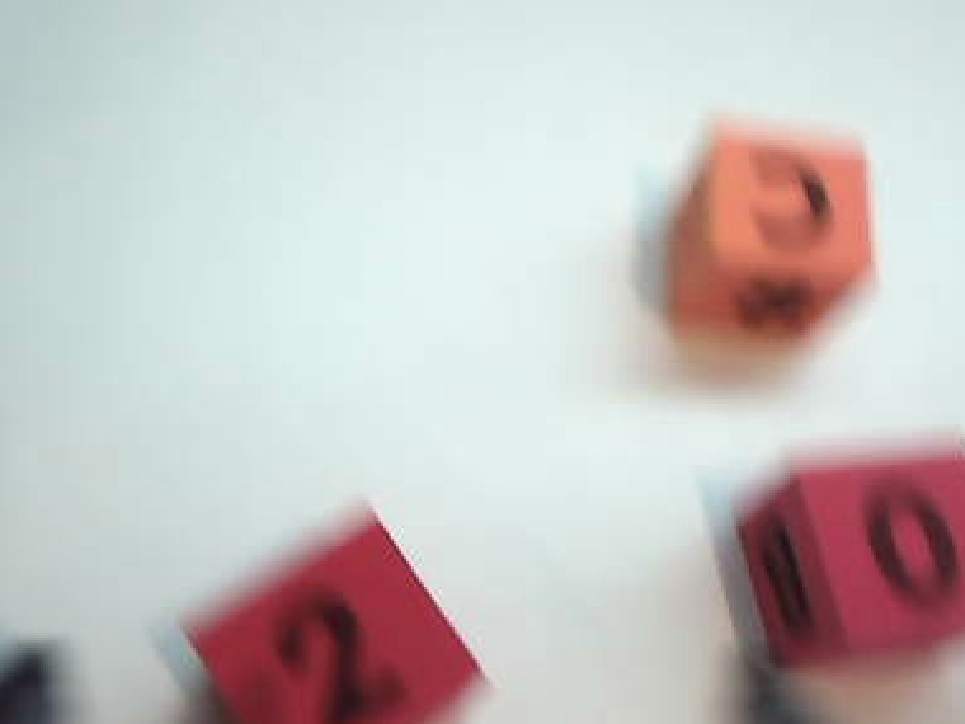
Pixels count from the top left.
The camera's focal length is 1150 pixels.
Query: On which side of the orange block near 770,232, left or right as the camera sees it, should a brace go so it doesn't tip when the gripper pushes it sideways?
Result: right
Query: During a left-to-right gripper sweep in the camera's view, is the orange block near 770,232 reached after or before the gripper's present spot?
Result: after
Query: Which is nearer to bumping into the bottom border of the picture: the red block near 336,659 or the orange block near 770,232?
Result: the red block
